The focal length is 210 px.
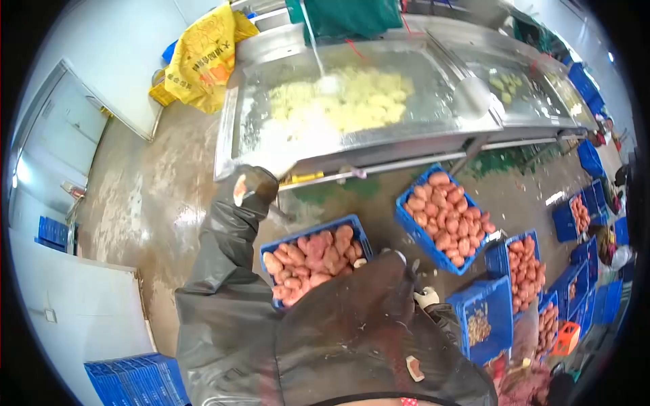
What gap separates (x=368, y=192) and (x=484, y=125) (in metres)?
0.864

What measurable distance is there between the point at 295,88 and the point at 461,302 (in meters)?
1.464

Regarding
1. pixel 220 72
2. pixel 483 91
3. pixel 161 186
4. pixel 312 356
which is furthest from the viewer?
pixel 161 186

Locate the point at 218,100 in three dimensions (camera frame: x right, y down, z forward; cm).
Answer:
(-61.6, -56.9, 97.6)

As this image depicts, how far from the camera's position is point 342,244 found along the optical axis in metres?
1.037

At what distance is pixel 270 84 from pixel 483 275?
1.782 m

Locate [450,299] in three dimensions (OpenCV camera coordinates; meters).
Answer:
(0.814, 0.658, 1.064)

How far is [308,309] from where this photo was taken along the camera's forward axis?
1.011 ft

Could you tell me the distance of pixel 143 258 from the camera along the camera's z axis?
1.398m

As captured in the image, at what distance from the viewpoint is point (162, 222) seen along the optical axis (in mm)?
1599

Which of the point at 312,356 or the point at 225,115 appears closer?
the point at 312,356

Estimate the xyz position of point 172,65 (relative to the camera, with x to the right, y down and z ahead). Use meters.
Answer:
(-0.764, -0.664, 0.646)

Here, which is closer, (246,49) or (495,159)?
(246,49)

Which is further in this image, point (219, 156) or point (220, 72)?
point (220, 72)

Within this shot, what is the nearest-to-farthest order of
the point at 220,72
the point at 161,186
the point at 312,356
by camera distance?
the point at 312,356 → the point at 220,72 → the point at 161,186

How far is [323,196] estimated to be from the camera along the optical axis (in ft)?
4.800

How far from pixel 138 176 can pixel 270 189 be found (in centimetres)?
289.1

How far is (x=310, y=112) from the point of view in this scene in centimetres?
84.2

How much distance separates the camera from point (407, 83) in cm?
89.0

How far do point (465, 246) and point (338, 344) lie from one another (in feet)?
3.380

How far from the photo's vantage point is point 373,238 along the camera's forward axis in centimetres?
134.4

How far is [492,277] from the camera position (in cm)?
97.0

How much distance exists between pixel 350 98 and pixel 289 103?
0.914 feet
